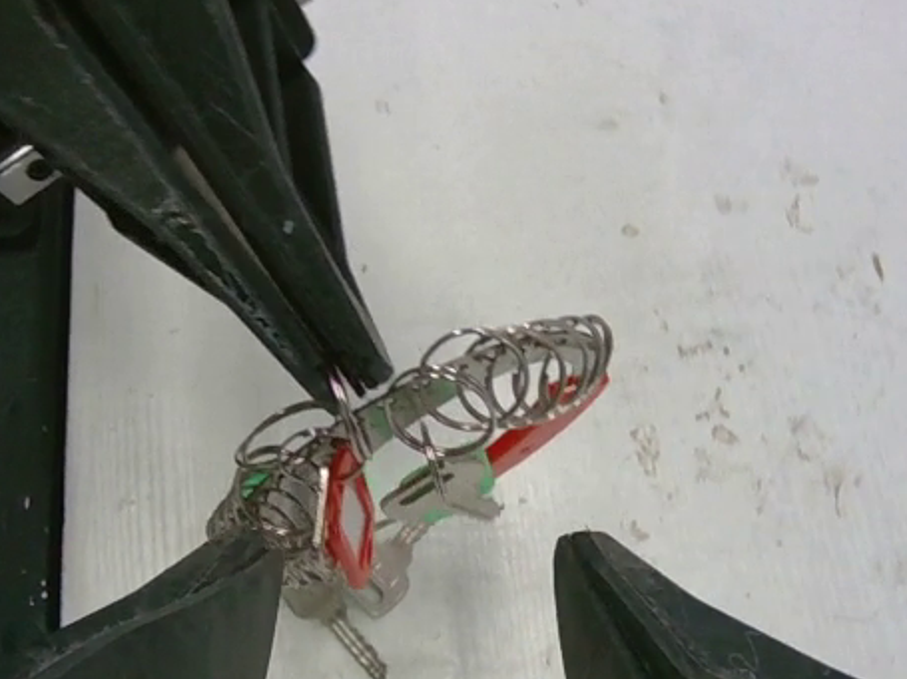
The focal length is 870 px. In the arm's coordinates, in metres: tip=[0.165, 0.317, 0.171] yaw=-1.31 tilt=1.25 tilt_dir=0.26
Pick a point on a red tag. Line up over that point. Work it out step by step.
Red tag: pixel (351, 530)
Where the gripper would land: (409, 673)
Error right in the image ≈ -0.012 m
Error up in the image ≈ 0.012 m
Image right, in the arm's axes = (cos(yaw), sin(yaw)) = (cos(-1.31), sin(-1.31)) = (0.258, -0.966)
Image up, in the arm's axes = (-sin(yaw), cos(yaw)) = (0.966, 0.258)
Move = error right × image right + error up × image up = -0.012 × (0.258, -0.966) + 0.012 × (0.966, 0.258) = (0.008, 0.015) m
Goal = tip + move = (0.165, 0.317) + (0.008, 0.015) = (0.173, 0.332) m
Length of the move = √(0.008² + 0.015²) = 0.017 m
Lined up to begin with (within 0.02 m)? 0.017 < 0.02, so yes
